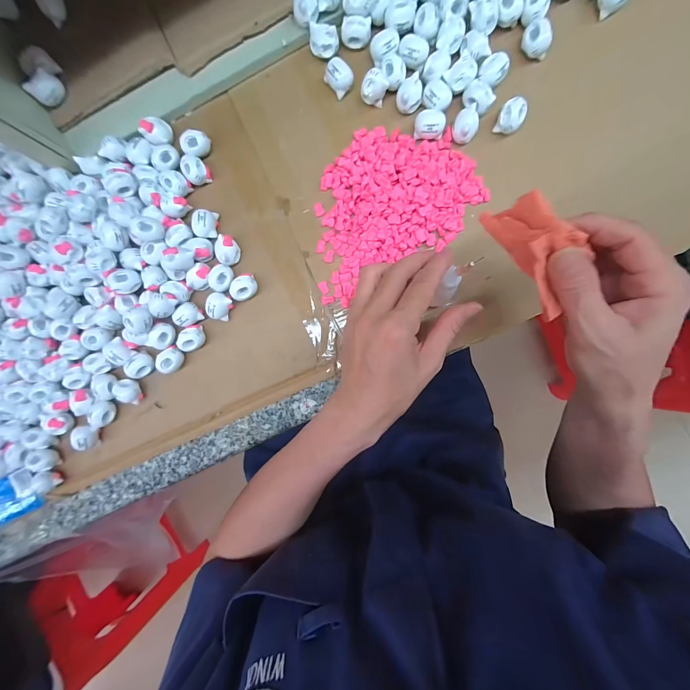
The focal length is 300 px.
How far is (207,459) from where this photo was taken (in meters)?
0.314

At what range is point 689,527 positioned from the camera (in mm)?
1012

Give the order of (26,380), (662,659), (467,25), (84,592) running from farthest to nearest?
(84,592) > (26,380) > (467,25) > (662,659)

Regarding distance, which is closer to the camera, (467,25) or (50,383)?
(467,25)

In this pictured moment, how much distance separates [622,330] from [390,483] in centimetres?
23.7

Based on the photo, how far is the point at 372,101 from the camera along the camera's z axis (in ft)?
0.892

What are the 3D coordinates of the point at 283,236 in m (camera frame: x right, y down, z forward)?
(-0.059, -0.104, 0.290)

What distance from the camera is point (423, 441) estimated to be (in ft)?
1.311

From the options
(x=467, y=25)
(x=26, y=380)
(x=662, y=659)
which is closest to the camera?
(x=662, y=659)

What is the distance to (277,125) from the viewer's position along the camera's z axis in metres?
0.287

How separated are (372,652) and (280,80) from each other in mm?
436

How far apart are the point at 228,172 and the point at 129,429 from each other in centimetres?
27.9

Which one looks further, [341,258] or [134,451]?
[134,451]

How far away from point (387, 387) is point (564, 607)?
15.4cm

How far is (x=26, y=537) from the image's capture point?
0.324 m

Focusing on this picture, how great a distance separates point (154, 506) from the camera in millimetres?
500

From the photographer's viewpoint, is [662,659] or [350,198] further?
[350,198]

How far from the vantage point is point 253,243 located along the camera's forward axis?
0.963 feet

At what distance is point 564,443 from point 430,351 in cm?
17.6

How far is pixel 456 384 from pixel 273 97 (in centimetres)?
40.2

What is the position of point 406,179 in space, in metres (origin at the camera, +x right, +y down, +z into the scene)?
(0.054, -0.145, 0.265)

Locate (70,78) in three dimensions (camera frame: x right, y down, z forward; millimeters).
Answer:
(-253, -245, 277)

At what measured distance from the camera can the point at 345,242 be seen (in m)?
0.283
